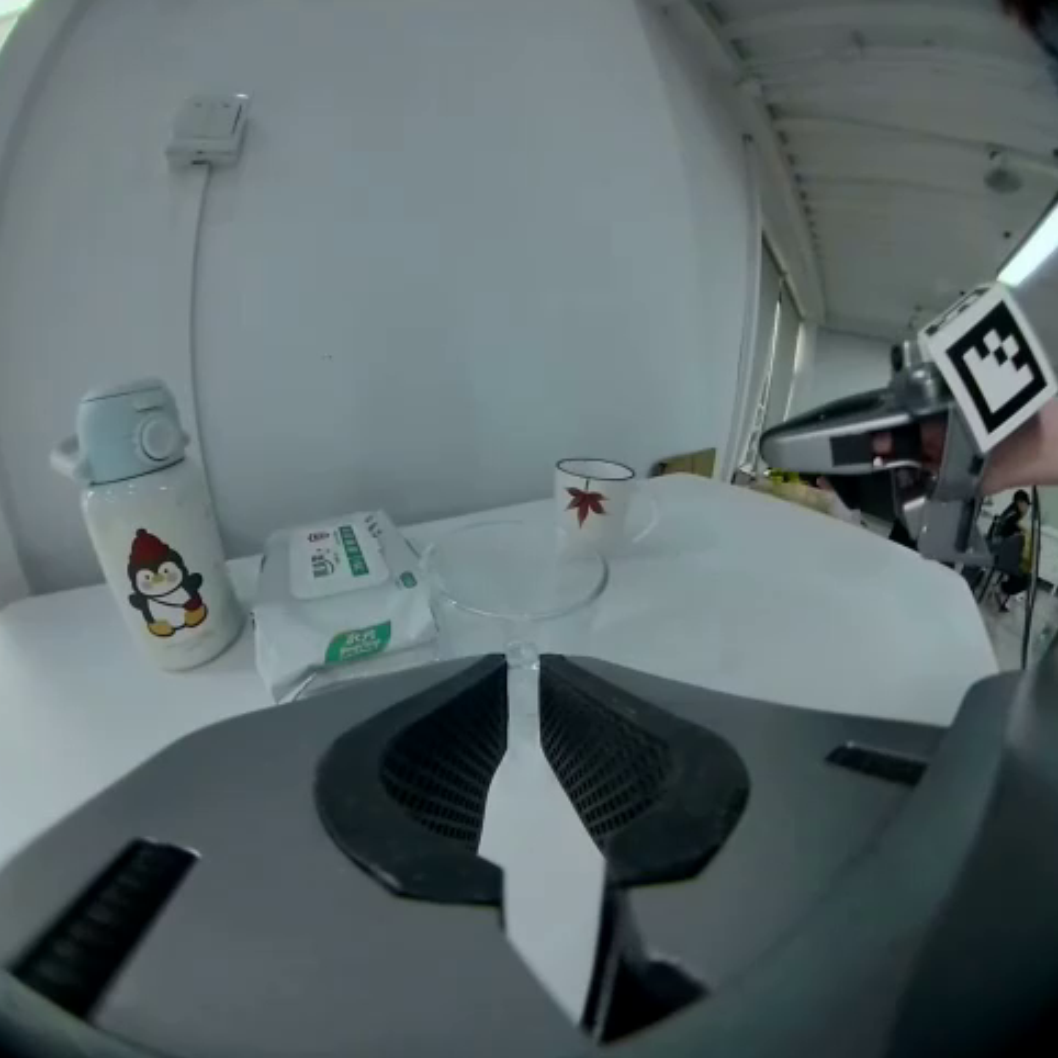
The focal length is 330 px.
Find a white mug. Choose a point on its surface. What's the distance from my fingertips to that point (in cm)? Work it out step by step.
Where the fingertips would meet: pixel (534, 652), depth ≈ 11.0 cm
White mug: pixel (593, 492), depth ≈ 29.1 cm
Forward = object depth - fingertip depth = 29.1 - 11.0 = 18.1 cm
Right of the fingertips ≈ 6.5 cm
Down from the fingertips ≈ -6.0 cm
Distance = √(forward² + right² + down²) = √(18.1² + 6.5² + (-6.0)²) = 20.1 cm
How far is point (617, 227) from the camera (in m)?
0.604
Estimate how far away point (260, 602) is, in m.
0.170
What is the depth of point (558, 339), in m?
0.603
